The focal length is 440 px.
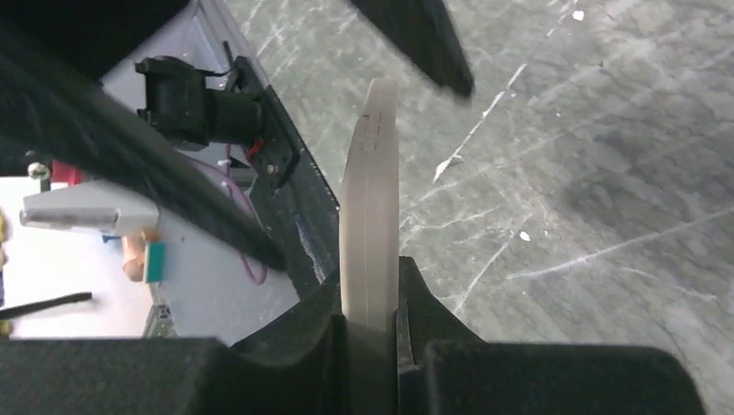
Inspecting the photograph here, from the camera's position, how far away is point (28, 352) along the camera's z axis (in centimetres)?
3.6

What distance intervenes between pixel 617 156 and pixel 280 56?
1.325ft

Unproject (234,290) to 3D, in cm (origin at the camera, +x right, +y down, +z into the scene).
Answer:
(-18.2, 11.5, 61.6)

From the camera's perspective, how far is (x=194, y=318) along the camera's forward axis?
0.739 m

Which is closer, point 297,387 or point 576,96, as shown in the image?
point 297,387

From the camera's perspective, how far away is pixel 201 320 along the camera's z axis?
0.713m

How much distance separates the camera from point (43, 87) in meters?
0.081

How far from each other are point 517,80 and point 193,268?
0.620 m

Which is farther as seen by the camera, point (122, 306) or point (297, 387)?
point (122, 306)

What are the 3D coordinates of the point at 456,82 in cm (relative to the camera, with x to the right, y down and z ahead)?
(2.4, -3.4, 11.8)

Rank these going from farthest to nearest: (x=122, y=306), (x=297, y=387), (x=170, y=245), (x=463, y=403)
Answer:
(x=122, y=306)
(x=170, y=245)
(x=297, y=387)
(x=463, y=403)

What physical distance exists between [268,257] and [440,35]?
0.228ft

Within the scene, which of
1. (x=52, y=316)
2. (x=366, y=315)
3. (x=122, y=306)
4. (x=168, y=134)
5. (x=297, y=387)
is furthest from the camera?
(x=122, y=306)

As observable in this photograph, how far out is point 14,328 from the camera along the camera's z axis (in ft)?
7.705

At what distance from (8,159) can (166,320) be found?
884 mm

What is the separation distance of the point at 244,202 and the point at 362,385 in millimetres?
515

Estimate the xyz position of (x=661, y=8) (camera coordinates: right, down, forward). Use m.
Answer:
(0.160, -0.108, 0.224)

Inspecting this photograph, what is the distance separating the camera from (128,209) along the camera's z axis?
0.847 m

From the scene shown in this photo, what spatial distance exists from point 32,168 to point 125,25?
147.8 cm

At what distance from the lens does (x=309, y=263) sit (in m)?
0.472

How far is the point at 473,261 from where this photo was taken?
12.56 inches

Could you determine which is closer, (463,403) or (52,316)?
(463,403)

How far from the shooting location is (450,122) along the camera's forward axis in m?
0.335
